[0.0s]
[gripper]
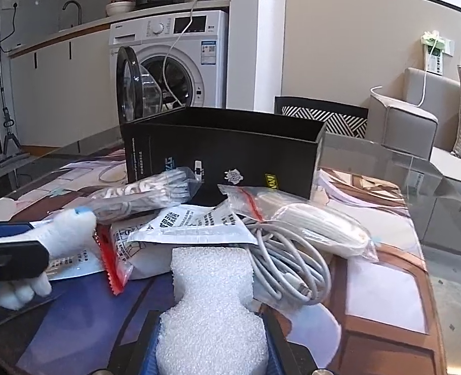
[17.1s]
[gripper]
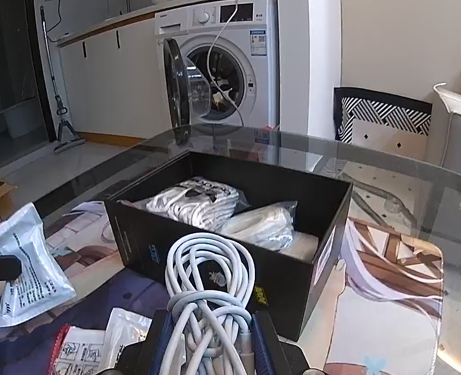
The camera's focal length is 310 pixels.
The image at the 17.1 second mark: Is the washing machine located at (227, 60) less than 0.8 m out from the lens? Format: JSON {"value": false}
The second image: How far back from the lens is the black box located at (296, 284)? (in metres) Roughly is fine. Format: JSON {"value_m": 0.17}
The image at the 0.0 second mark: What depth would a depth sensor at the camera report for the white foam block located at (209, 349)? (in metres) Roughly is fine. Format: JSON {"value_m": 0.09}
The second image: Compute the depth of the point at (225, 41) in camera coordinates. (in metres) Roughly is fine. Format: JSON {"value_m": 1.19}
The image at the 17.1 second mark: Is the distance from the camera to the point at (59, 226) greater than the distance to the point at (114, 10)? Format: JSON {"value": false}
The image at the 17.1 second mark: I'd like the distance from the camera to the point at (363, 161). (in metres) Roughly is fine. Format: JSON {"value_m": 0.55}
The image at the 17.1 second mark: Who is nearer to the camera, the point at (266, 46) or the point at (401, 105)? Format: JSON {"value": "point at (266, 46)"}
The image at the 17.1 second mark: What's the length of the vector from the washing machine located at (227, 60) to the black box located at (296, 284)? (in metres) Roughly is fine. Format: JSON {"value_m": 1.24}
